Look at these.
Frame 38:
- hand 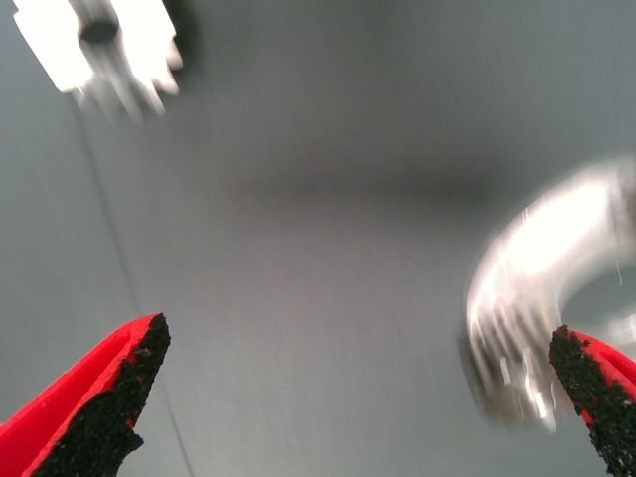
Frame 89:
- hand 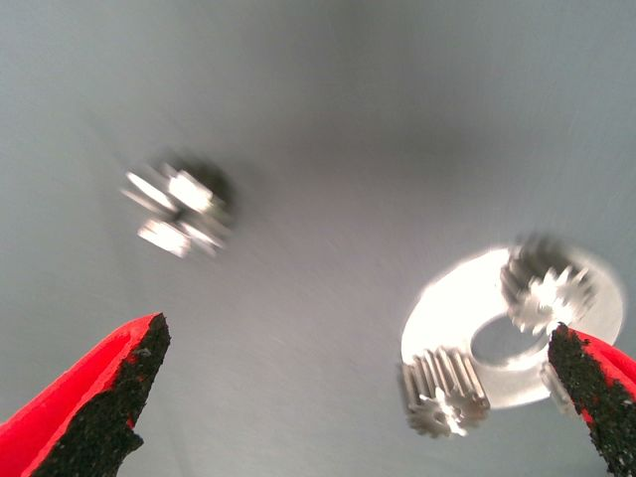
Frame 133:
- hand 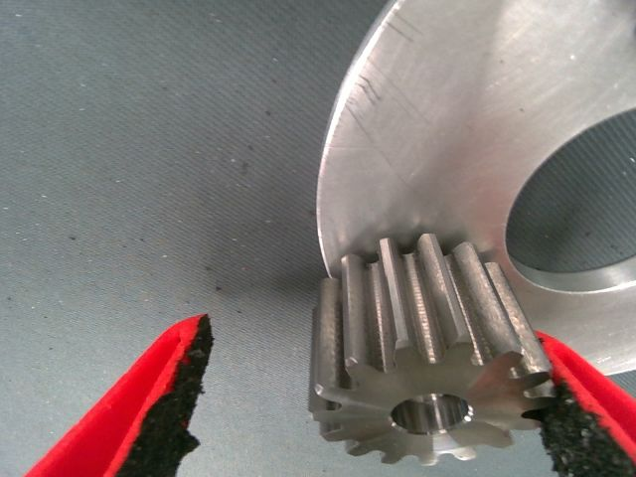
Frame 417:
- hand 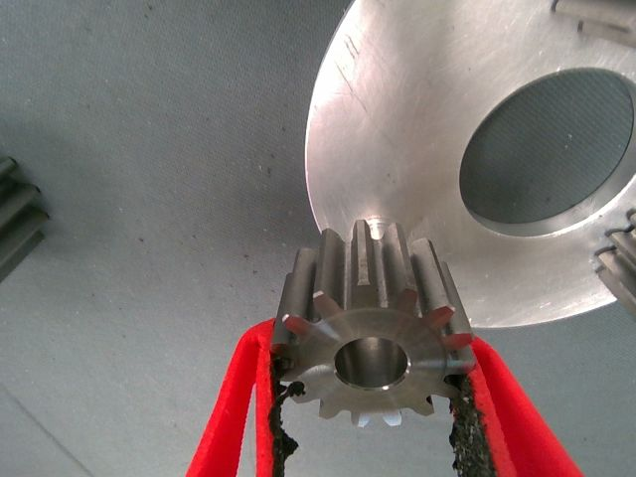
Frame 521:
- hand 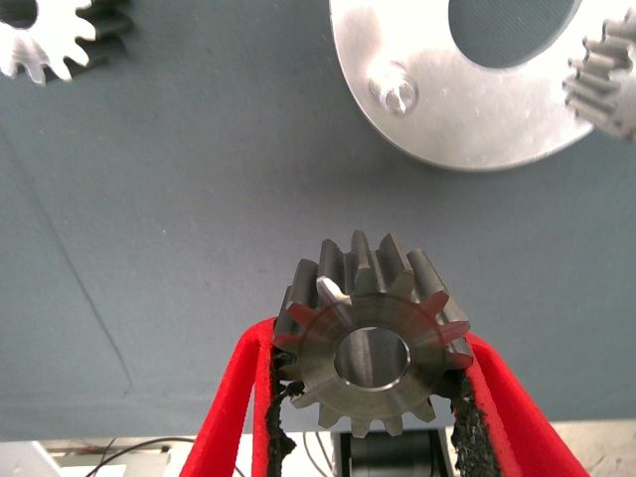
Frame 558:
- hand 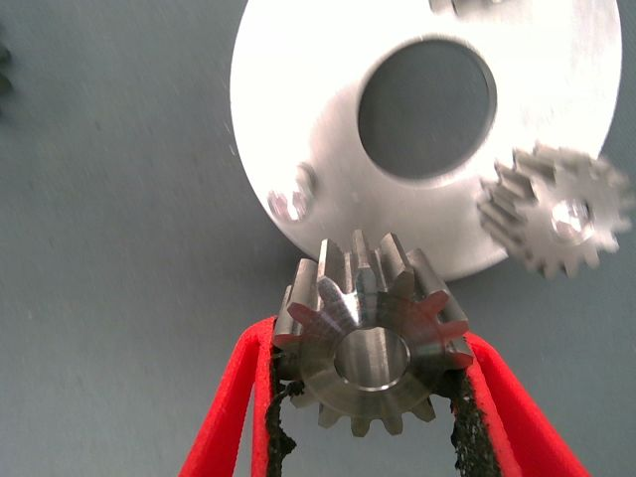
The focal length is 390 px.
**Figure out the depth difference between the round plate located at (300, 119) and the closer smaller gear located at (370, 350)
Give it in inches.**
Roughly 2.5 inches farther from the camera.

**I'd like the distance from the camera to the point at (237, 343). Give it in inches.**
About 3.3 inches.

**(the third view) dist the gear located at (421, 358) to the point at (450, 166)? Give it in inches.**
It comes to 1.5 inches.

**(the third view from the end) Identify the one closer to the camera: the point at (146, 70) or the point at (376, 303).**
The point at (376, 303), I think.

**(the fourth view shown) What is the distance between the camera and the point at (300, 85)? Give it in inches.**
4.0 inches or so.

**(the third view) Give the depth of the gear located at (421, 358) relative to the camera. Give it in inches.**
Its depth is about 2.6 inches.

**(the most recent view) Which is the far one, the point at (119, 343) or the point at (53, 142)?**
I'd go with the point at (119, 343).

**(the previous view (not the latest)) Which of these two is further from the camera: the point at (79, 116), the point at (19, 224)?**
The point at (19, 224) is the farther one.

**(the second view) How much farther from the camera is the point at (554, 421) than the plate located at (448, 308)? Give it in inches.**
About 2.7 inches further away.

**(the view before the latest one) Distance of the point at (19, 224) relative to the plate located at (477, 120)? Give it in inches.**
About 9.3 inches.

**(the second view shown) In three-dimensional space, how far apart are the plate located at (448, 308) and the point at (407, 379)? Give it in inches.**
My estimate is 2.2 inches.

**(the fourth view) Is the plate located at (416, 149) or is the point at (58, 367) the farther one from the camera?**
It's the point at (58, 367).

